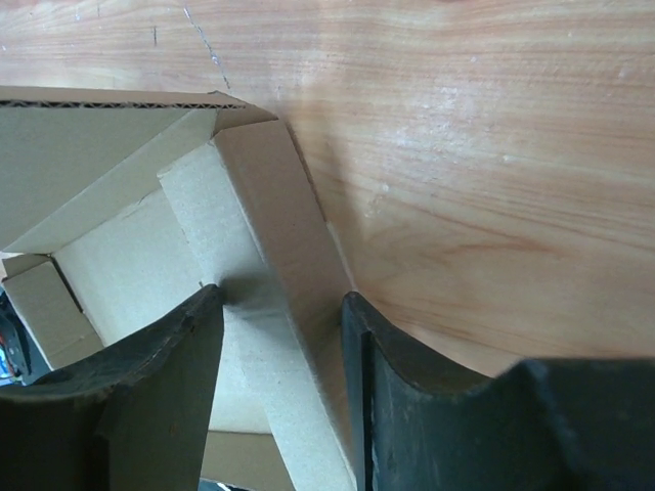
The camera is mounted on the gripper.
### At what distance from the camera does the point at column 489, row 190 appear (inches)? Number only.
4.8

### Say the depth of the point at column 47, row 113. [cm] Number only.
8.8

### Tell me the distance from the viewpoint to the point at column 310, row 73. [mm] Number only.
143

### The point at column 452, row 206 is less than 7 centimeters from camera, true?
no

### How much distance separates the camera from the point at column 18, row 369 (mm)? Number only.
485

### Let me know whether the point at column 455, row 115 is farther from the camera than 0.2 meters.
no

